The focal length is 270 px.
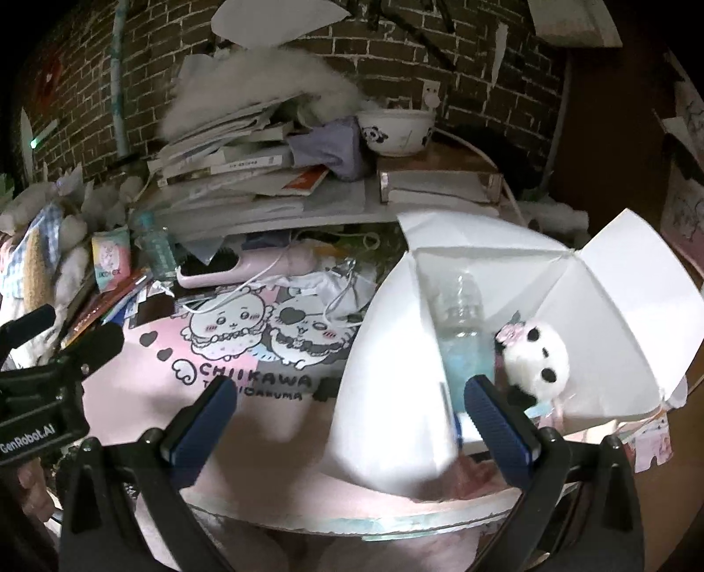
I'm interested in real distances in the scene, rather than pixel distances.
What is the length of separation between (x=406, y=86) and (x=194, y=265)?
1.845 ft

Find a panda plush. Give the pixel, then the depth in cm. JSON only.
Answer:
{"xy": [535, 363], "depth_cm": 14.1}

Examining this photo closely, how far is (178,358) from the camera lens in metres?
0.254

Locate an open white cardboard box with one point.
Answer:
[616,303]

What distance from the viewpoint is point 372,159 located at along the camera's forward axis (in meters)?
0.358

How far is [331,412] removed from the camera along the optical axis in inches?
9.01

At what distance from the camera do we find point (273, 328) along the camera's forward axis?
0.974 feet

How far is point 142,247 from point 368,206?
14.25 inches

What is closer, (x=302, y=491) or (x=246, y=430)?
(x=302, y=491)

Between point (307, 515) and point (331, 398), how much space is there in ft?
0.369

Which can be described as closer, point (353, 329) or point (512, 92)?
point (353, 329)

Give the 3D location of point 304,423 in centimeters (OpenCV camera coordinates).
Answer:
(-4.2, 11.2, 21.9)

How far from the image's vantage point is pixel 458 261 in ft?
0.587

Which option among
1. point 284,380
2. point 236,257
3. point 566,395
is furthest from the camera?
point 236,257

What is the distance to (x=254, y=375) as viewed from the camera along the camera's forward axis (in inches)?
9.89

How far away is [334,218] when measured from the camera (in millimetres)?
314

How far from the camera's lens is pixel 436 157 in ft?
1.049

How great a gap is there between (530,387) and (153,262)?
0.473 m

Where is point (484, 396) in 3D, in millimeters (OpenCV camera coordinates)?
(50, 37, 88)
